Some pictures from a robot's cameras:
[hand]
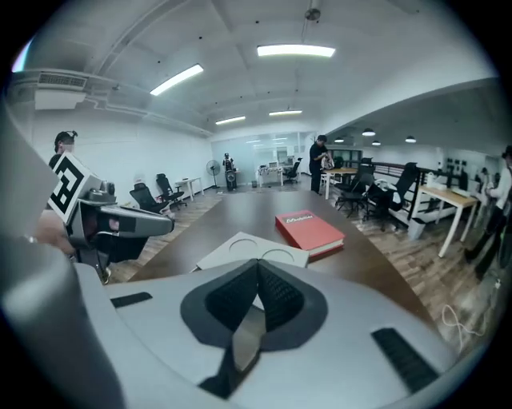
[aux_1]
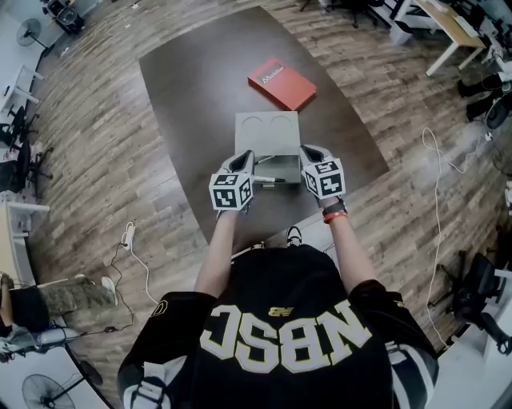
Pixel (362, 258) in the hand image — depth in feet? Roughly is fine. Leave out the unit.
1
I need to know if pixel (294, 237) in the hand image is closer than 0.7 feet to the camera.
no
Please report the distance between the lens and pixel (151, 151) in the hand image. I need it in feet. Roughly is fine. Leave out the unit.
9
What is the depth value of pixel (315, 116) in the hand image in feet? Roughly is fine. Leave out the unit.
14
